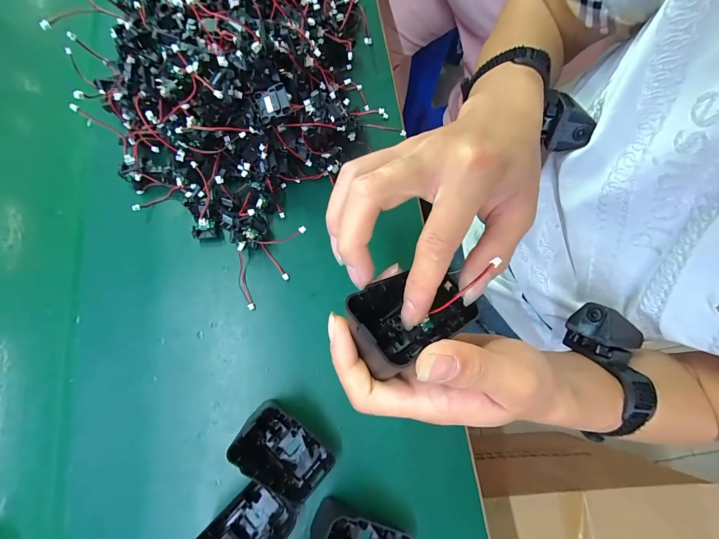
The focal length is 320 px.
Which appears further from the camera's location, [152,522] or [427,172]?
[152,522]

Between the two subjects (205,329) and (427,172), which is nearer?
(427,172)

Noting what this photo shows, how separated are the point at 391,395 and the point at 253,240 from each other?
0.555 ft

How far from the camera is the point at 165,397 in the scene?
0.245 metres

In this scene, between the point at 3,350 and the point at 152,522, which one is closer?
the point at 152,522

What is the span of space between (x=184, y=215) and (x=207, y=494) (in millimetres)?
221

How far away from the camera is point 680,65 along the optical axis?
0.185m

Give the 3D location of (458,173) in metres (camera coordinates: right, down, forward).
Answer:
(0.048, -0.046, 0.152)

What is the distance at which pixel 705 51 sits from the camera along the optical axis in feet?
0.571

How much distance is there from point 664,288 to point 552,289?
3.49 inches

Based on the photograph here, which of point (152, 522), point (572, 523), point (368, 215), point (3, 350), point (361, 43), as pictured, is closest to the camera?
point (368, 215)

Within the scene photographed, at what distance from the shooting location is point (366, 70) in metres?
0.338

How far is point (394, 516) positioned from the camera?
0.237 meters

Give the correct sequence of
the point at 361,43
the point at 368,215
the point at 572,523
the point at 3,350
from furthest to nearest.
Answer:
the point at 572,523 → the point at 361,43 → the point at 3,350 → the point at 368,215

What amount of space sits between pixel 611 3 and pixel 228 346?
39.2 cm

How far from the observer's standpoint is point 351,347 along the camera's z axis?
0.160 m

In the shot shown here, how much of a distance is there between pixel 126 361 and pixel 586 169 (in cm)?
39.5

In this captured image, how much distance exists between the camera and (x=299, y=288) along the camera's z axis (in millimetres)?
273

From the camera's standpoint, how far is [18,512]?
227 mm

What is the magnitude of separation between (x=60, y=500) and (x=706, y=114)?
0.489 m

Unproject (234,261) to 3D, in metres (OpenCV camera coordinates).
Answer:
(-0.109, -0.007, 0.274)

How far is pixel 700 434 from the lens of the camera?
0.253 metres

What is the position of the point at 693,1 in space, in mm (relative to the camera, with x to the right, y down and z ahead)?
(177, -142, 167)
